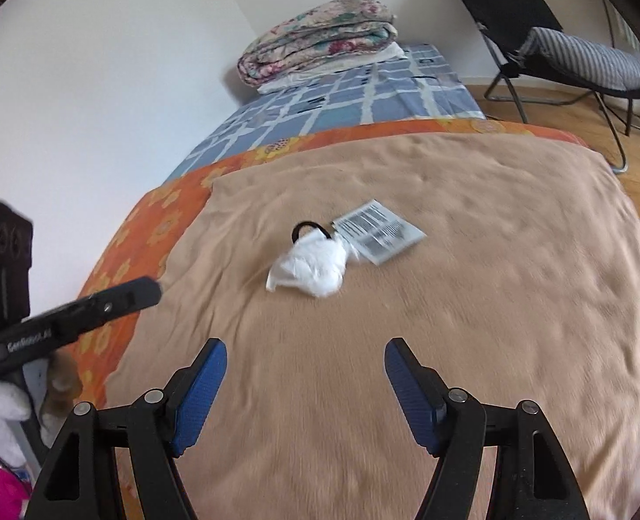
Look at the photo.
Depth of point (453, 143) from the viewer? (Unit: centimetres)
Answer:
Maybe 30.1 cm.
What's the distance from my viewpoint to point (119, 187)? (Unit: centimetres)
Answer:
I'd say 68.6 cm.
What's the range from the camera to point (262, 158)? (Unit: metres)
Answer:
Depth: 0.493 m.
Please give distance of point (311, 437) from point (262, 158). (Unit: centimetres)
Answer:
About 47.8 cm apart.
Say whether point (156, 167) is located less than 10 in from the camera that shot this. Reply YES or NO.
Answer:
NO.
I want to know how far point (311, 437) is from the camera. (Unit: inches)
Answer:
Close to 6.2 in.
